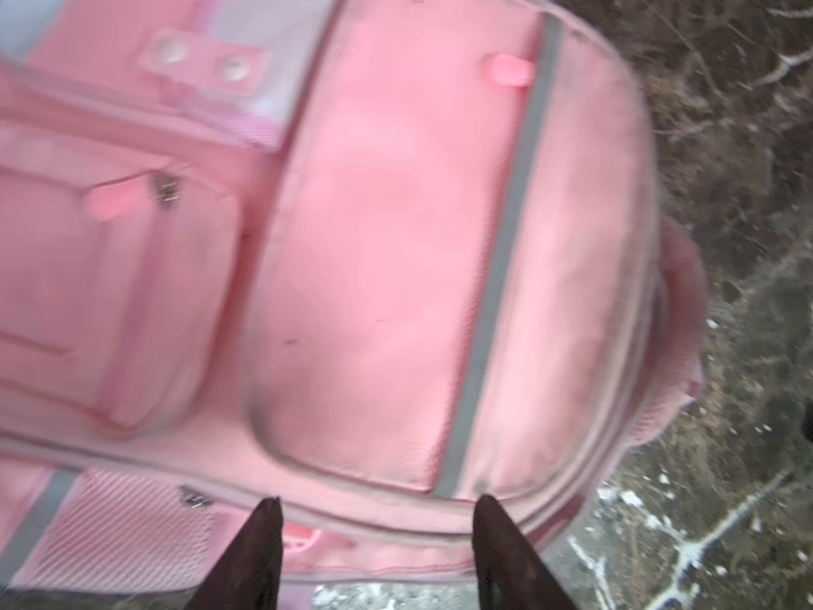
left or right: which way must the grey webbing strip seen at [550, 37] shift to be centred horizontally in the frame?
left

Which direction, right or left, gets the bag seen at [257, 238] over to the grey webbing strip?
right

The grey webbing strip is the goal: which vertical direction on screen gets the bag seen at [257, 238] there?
up

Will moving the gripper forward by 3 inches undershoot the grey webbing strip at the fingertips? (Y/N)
Y

